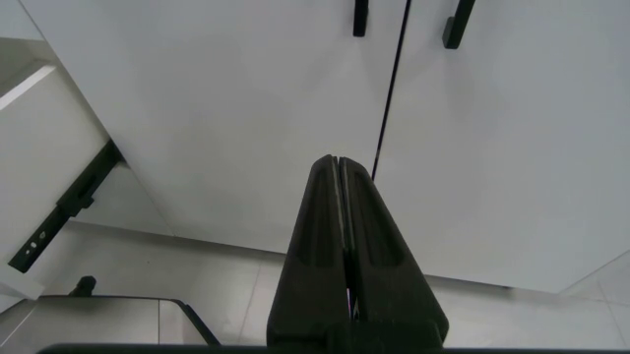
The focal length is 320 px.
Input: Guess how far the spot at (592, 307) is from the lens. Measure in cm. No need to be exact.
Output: 69
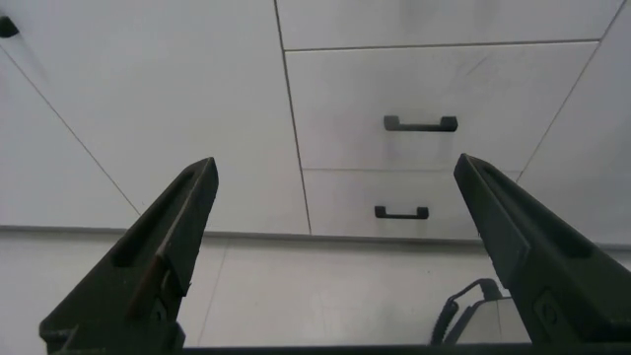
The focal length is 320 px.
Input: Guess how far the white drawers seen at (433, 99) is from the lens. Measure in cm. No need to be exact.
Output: 44
